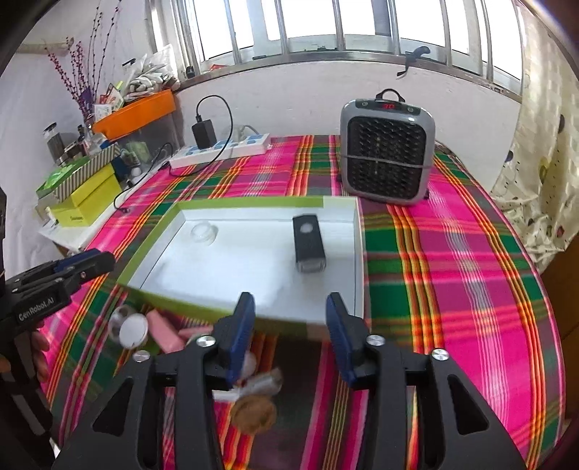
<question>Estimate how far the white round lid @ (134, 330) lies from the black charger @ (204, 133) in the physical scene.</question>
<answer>17.5 in</answer>
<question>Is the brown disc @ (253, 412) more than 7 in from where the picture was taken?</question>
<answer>No</answer>
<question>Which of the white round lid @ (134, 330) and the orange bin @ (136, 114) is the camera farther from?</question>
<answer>The orange bin</answer>
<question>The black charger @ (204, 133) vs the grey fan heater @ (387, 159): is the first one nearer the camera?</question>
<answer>No</answer>
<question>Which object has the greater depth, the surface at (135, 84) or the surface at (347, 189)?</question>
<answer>The surface at (135, 84)</answer>
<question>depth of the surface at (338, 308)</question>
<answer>4.0 in</answer>
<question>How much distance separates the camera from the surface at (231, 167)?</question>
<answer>16.3 in</answer>
